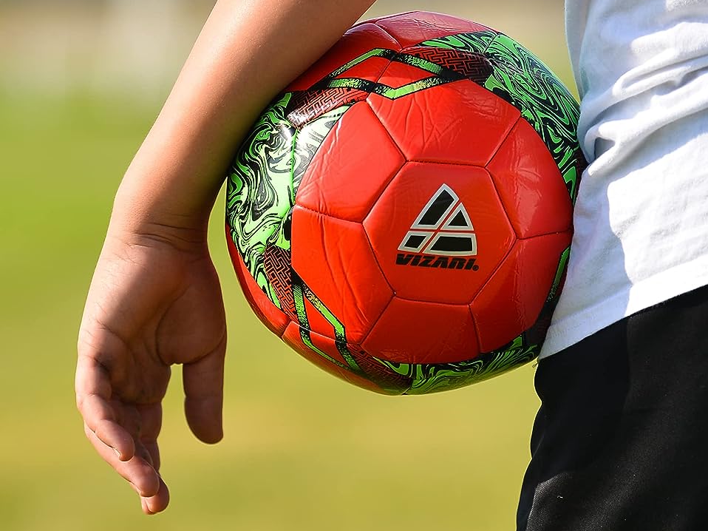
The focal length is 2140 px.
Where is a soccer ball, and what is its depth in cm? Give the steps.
Pixel: (409, 204)
Endpoints: (346, 377), (479, 24)
Apparent span = sqrt((479 - 346)^2 + (377 - 24)^2) = 377 px
True span ≈ 21.0 cm
Distance from the camera = focal length * true span / apparent span = 2140 * 21.0 / 377 = 119.2 cm
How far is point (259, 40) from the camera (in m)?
1.133
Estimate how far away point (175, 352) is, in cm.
125.4
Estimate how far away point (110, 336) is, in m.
1.196
